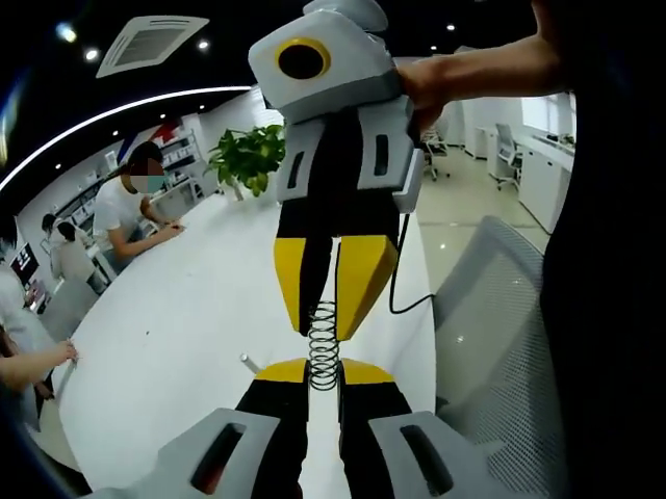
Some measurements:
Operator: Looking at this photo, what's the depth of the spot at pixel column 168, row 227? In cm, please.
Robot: 85.1 cm
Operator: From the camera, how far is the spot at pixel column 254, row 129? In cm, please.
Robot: 65.9 cm
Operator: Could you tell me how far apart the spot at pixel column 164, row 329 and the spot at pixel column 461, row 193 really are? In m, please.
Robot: 3.123 m
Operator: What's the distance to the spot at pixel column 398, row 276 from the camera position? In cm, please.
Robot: 38.5 cm
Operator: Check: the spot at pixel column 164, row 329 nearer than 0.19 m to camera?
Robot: no
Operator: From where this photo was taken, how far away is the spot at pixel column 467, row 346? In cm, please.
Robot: 23.5 cm
